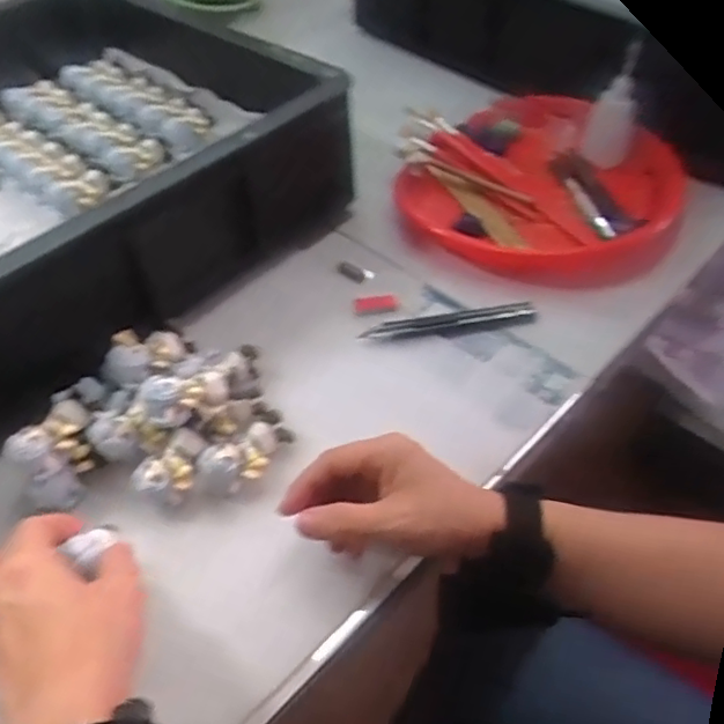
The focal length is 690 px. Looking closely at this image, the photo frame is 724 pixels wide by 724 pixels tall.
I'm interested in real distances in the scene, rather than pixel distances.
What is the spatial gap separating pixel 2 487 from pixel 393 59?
0.692 meters

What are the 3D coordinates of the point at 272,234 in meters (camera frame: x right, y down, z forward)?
(-0.074, -0.105, 0.570)

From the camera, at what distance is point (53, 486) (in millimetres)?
439

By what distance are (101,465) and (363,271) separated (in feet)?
0.866

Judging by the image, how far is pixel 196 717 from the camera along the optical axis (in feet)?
1.158

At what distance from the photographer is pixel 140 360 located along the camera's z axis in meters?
0.463

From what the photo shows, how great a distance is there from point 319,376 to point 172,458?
0.131 metres

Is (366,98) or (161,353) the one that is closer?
(161,353)

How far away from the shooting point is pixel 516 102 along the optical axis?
27.31 inches

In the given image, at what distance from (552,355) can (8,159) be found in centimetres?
51.0

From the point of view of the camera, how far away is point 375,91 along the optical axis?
2.699 feet

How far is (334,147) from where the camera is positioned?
1.799ft

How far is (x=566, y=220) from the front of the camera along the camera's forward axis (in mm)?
611

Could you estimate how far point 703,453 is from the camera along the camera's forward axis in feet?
2.195

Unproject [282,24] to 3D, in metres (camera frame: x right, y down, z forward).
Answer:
(-0.111, -0.473, 0.975)

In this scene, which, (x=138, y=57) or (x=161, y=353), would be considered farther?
(x=138, y=57)

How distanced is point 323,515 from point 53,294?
0.242 meters

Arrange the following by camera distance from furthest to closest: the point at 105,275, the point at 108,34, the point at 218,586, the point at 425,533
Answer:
the point at 108,34 > the point at 105,275 > the point at 218,586 > the point at 425,533

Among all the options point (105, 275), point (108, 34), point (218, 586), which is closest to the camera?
point (218, 586)

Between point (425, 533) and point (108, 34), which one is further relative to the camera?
point (108, 34)

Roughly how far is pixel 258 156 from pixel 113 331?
16.4 cm

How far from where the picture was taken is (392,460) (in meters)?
0.397

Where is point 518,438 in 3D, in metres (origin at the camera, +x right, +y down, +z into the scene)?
(0.107, 0.053, 0.476)
